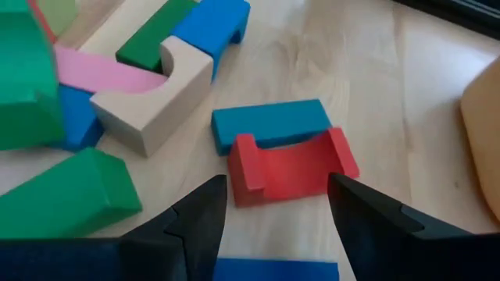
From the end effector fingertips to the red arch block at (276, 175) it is 3.0 centimeters.
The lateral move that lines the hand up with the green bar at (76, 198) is 8.3 centimeters left.
